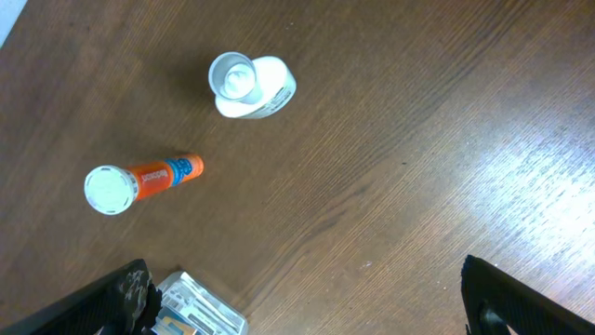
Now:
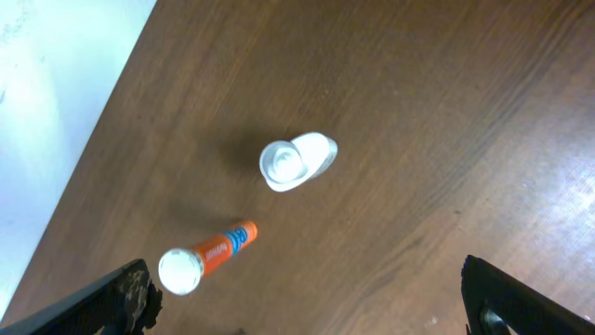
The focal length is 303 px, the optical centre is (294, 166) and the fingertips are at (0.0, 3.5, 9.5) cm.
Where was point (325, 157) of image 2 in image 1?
[282, 87]
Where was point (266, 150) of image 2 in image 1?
[217, 61]
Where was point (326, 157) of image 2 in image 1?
[283, 88]
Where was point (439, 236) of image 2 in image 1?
[384, 185]
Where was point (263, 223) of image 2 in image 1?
[210, 159]
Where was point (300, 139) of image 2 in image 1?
[258, 60]
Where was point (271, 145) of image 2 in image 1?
[224, 55]
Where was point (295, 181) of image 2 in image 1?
[246, 106]
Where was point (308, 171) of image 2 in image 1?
[262, 98]
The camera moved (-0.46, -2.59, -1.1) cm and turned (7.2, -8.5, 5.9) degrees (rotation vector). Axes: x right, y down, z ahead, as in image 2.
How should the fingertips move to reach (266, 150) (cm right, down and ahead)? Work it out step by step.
In image 1: (217, 61)
Lens distortion: small
Without the rotation = (217, 61) rotated by (-7.2, 8.5, -5.9) degrees = (257, 110)
Disparity in y = 110 - 150 = -40 px
Pixels from centre = 110 - 166 = -56 px
Depth = (focal length * move down - pixels from centre * move ahead) / disparity = (303 * (-2.59) - (-56) * (-1.1)) / (-40) = (-784.77 - 61.6) / (-40) = -846.37 / (-40) = 21.2 cm
Right of the camera = (x - centre x) * depth / focal length = (266 - 294) * 21.2 / 303 = -2.0 cm
Down from the camera = (y - centre y) * depth / focal length = (150 - 166) * 21.2 / 303 = -1.1 cm
From the fingertips = (right, down, depth) - fingertips = (-2.0, -1.1, 21.2) - (0.0, 3.5, 9.5) = (-2.0, -4.6, 11.7) cm
Would closing now pinch that exact spot? no
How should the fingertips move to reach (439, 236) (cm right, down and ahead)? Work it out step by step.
In image 1: (384, 185)
Lens distortion: small
Without the rotation = (384, 185) rotated by (-7.2, 8.5, -5.9) degrees = (441, 213)
Disparity in y = 213 - 236 = -23 px
Pixels from centre = 213 - 166 = 47 px
Depth = (focal length * move down - pixels from centre * move ahead) / disparity = (303 * (-2.59) - 47 * (-1.1)) / (-23) = (-784.77 - (-51.7)) / (-23) = -733.07 / (-23) = 31.9 cm
Right of the camera = (x - centre x) * depth / focal length = (439 - 294) * 31.9 / 303 = 15.3 cm
Down from the camera = (y - centre y) * depth / focal length = (236 - 166) * 31.9 / 303 = 7.4 cm
From the fingertips = (right, down, depth) - fingertips = (15.3, 7.4, 31.9) - (0.0, 3.5, 9.5) = (15.3, 3.9, 22.4) cm
Would closing now pinch that exact spot? no
